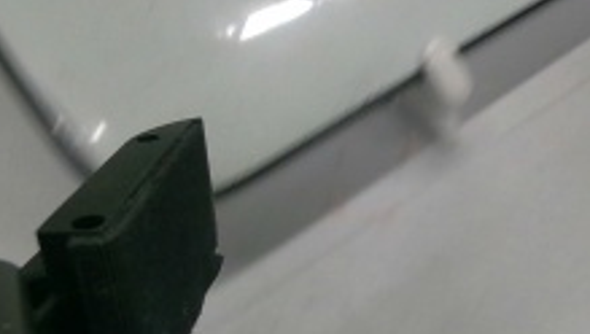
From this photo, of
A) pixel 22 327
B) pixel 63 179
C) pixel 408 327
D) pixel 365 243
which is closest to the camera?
pixel 22 327

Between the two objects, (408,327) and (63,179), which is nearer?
(408,327)

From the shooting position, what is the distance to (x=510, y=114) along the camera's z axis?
22.3cm

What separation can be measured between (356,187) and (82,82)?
0.092 metres

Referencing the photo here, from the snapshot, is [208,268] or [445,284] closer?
[208,268]

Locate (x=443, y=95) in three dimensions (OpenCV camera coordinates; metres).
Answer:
(0.050, -0.024, 0.194)

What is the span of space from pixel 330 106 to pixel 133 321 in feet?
0.381

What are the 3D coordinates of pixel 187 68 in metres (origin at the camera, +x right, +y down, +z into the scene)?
(-0.029, -0.027, 0.172)

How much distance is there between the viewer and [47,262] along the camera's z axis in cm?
8.0

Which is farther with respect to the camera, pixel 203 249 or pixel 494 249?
pixel 494 249

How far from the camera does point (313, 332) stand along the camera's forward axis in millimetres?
173

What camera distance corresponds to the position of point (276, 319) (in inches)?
6.99

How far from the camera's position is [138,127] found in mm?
166

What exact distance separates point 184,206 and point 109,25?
0.284ft

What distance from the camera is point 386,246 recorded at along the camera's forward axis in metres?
0.190

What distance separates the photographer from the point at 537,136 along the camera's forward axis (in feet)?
0.706

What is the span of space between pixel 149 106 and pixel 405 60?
3.23 inches

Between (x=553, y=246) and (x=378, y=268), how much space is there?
60 millimetres

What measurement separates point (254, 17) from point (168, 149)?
92 mm

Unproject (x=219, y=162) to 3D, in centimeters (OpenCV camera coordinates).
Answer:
(-2.1, -0.1, 17.2)

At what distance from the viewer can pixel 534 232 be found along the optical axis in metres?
0.188

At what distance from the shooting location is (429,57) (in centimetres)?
19.4

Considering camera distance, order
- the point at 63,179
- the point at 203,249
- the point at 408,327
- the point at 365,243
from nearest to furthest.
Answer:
the point at 203,249
the point at 408,327
the point at 365,243
the point at 63,179
